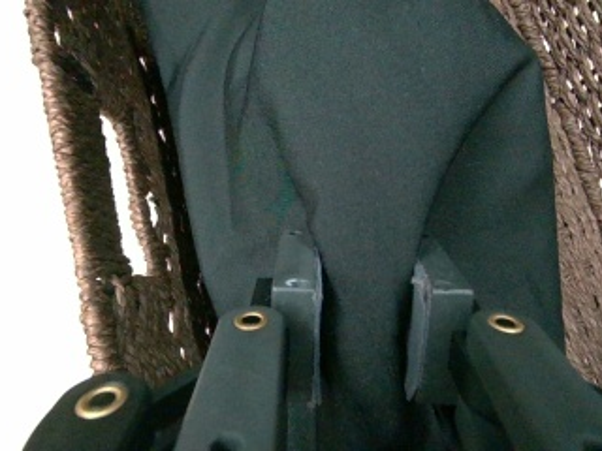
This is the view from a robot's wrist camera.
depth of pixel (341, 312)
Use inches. 3.4
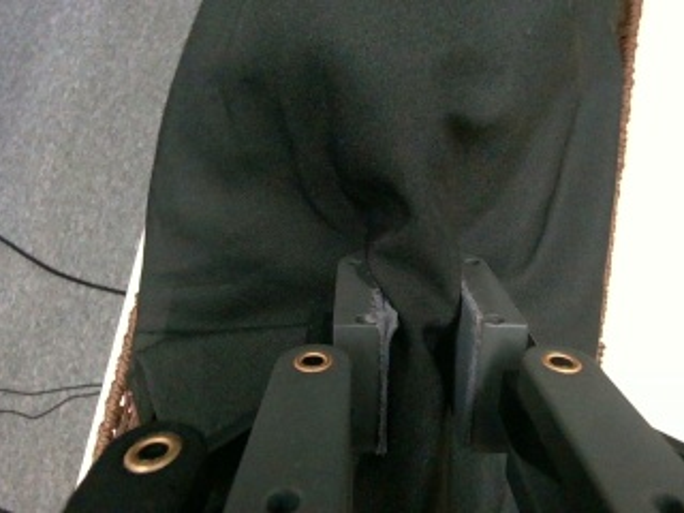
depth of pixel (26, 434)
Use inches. 44.6
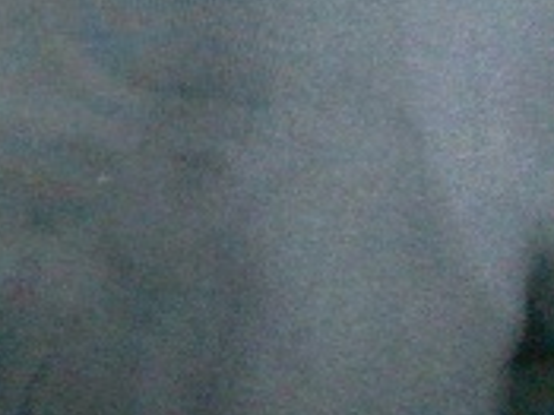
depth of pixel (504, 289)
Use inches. 4.5
